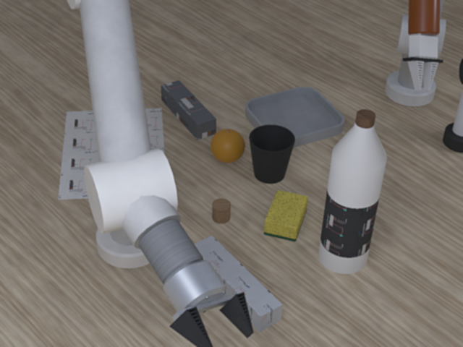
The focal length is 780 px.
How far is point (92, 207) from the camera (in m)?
1.05
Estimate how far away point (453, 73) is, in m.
1.91
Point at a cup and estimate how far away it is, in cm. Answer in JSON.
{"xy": [270, 161], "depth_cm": 151.6}
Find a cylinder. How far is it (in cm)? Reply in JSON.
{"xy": [221, 210], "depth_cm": 144.8}
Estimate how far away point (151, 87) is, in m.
1.82
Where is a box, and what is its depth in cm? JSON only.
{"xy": [188, 110], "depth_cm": 168.4}
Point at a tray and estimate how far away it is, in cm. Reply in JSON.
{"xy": [297, 114], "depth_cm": 174.9}
